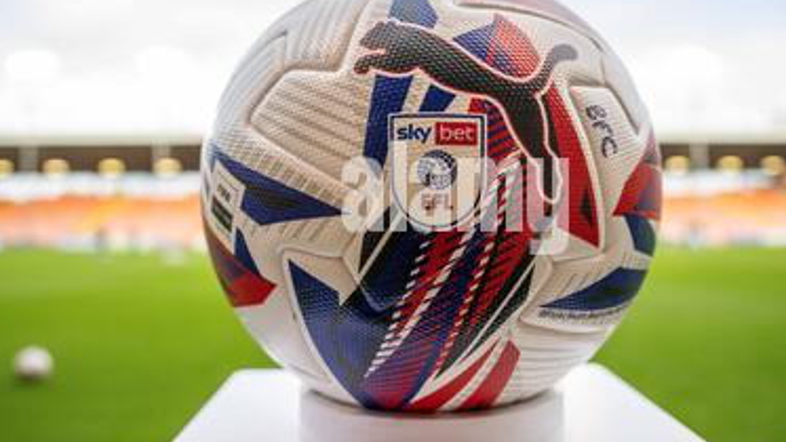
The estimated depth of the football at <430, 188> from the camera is 43.2 cm.
